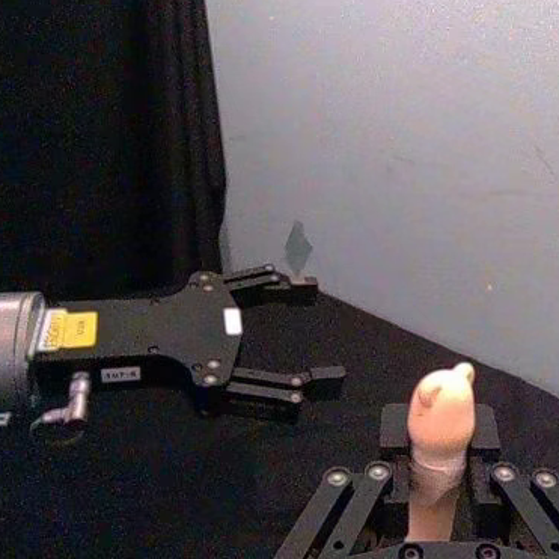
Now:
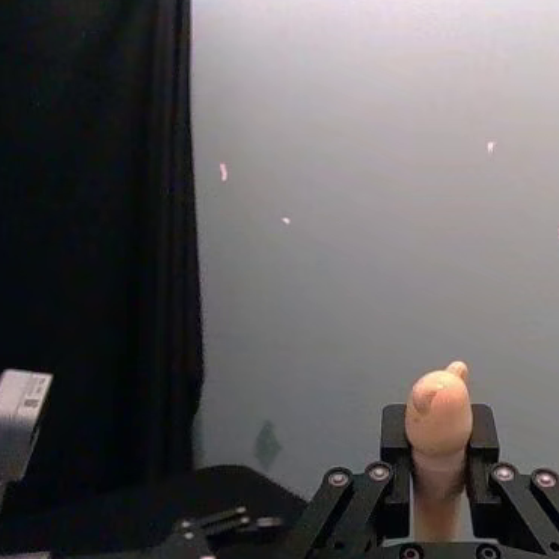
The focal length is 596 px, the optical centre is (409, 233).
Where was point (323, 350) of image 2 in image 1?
[355, 135]
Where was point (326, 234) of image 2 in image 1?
out of view
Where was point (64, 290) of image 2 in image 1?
[64, 84]
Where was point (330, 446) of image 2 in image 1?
[367, 241]
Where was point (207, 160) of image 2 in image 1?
out of view
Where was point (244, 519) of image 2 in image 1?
[274, 277]
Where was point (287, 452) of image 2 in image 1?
[318, 252]
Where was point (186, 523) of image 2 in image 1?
[204, 276]
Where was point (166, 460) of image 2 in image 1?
[194, 269]
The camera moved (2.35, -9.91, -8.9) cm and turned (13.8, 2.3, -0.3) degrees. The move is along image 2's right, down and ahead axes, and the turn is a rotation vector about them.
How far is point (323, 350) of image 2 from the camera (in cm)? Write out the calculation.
Same point in image 1: (355, 135)
Lens distortion: small
With the camera's turn undone = (355, 135) rotated by (-13.8, -2.3, 0.3) degrees = (331, 279)
Disparity in y = 279 - 350 = -71 px
Pixels from centre = 279 - 233 = 46 px
Depth = (focal length * move down - pixels from centre * move ahead) / disparity = (596 * (-9.91) - 46 * (-8.9)) / (-71) = (-5906.36 - (-409.4)) / (-71) = -5496.96 / (-71) = 77.4 cm
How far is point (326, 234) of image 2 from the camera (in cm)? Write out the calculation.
Same point in image 1: out of view, so can't triangulate
Depth by eye ~ 76.2 cm
